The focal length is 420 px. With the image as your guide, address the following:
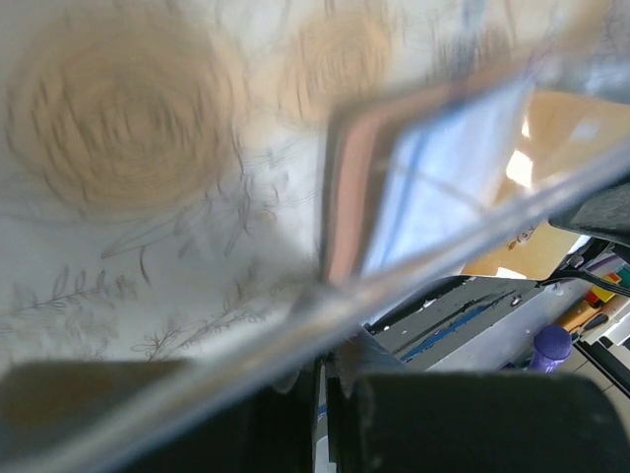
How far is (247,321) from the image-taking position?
140 millimetres

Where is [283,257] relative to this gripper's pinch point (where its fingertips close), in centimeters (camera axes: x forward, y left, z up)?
(-2.3, 1.1, 1.4)

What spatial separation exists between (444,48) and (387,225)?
0.192ft

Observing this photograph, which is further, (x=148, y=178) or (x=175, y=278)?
(x=175, y=278)

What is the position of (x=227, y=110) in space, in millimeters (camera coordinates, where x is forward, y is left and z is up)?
(83, 17, 24)

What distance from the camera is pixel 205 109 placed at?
0.263 ft

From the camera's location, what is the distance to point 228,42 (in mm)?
74

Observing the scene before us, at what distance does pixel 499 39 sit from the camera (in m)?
0.113

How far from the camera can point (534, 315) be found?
0.471 meters

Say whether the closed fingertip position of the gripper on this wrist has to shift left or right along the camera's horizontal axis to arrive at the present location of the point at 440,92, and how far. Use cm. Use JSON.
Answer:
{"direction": "right", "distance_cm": 3.2}

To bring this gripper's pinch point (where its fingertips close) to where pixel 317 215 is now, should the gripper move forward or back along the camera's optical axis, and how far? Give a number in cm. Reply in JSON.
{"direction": "back", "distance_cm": 2.8}

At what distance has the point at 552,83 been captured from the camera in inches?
5.50

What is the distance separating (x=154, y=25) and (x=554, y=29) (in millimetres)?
114

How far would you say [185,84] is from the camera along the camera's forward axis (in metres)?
0.075

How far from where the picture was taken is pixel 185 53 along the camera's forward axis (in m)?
0.071

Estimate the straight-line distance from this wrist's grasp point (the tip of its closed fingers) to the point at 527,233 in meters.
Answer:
0.105

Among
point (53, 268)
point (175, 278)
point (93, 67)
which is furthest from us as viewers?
point (175, 278)

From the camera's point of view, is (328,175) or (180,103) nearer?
(180,103)

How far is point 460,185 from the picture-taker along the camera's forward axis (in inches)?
5.99

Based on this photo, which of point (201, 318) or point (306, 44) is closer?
point (306, 44)

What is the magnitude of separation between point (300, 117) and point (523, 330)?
0.501 metres

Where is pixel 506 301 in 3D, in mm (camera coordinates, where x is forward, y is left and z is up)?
(331, -153, -51)

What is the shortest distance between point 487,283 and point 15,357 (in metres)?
0.250

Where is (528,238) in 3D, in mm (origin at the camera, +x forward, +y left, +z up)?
(191, -98, -1)

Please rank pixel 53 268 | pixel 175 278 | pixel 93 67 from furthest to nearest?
1. pixel 175 278
2. pixel 53 268
3. pixel 93 67

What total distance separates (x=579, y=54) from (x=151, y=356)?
0.167m

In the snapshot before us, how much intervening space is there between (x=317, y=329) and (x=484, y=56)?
0.086m
